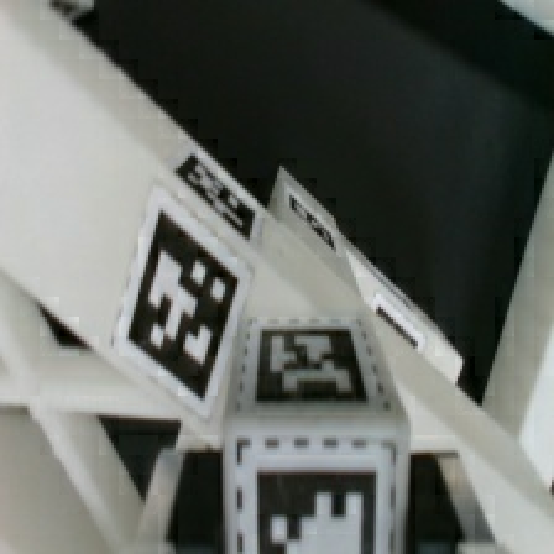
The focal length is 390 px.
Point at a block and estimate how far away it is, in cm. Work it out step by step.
Position in the image: (315, 448)
Opposite edges: (226, 435), (406, 435)
Apparent span = 406 - 226 = 180 px
Physical span: about 2.8 cm
Distance from the camera = focal length * physical span / apparent span = 390 * 2.8 / 180 = 6.1 cm
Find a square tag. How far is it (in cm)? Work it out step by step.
Position in the image: (186, 295)
Opposite edges: (129, 289), (236, 317)
Apparent span = sqrt((236 - 129)^2 + (317 - 289)^2) = 111 px
Physical span: about 2.5 cm
Distance from the camera = focal length * physical span / apparent span = 390 * 2.5 / 111 = 8.8 cm
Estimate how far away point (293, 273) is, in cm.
9.7
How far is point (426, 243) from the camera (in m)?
0.19
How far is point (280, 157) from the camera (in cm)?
18.4
